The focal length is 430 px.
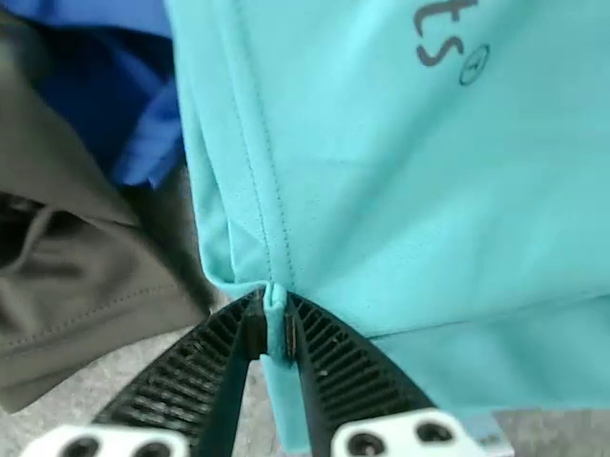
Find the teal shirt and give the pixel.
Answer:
(400, 171)

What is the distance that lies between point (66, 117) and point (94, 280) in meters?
0.053

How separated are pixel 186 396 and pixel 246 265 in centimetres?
4.7

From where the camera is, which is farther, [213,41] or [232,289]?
[232,289]

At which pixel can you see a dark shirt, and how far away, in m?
(67,259), 0.139 m

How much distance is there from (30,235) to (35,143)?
34mm

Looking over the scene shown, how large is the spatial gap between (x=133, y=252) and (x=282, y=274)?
0.049 m

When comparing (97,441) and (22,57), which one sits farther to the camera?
(22,57)

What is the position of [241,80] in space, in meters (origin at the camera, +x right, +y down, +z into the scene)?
(-0.015, -0.036, 0.105)

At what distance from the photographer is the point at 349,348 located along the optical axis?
100 millimetres

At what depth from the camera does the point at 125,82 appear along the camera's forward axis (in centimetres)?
12.9

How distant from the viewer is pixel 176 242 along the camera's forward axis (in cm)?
15.2

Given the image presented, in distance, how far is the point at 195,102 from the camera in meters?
0.109

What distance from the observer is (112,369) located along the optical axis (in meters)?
0.167

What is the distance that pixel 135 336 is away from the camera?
154mm

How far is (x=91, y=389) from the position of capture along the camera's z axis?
0.170 metres

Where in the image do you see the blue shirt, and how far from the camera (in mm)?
[114,94], 129 mm

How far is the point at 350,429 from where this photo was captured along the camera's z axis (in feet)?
0.241

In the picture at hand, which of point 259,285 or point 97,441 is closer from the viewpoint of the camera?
point 97,441

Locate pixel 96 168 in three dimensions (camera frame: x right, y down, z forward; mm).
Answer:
(-55, -16, 114)
